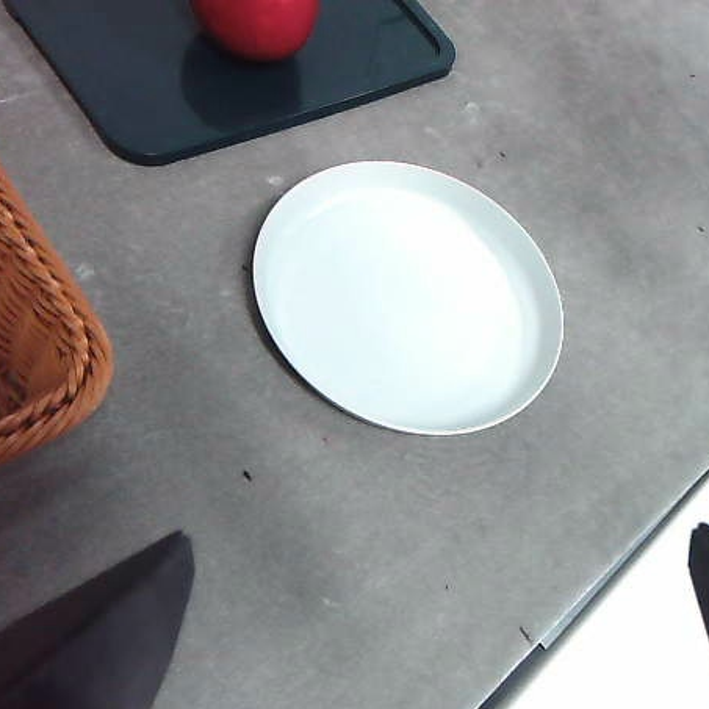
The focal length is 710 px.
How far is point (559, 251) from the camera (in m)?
0.491
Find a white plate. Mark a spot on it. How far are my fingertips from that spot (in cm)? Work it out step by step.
Where the fingertips would meet: pixel (449, 547), depth ≈ 12.3 cm
White plate: pixel (409, 298), depth ≈ 42.6 cm
Ahead = object depth - fingertip depth = 42.6 - 12.3 = 30.3 cm
Right of the fingertips ≈ -2.2 cm
Down from the fingertips ≈ -7.7 cm
Distance = sqrt(ahead^2 + right^2 + down^2) = sqrt(30.3^2 + (-2.2)^2 + (-7.7)^2) = 31.3 cm
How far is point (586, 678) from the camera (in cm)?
35.8
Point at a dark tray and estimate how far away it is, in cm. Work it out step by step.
Pixel: (166, 97)
Opposite edges: (64, 82), (424, 82)
Apparent size = 424 - 64 = 360 px
Physical size ≈ 23.4 cm
Depth = focal length * physical size / apparent size = 710 * 23.4 / 360 = 46.1 cm
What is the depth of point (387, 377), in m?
0.396
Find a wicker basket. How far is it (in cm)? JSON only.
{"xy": [19, 343], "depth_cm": 31.2}
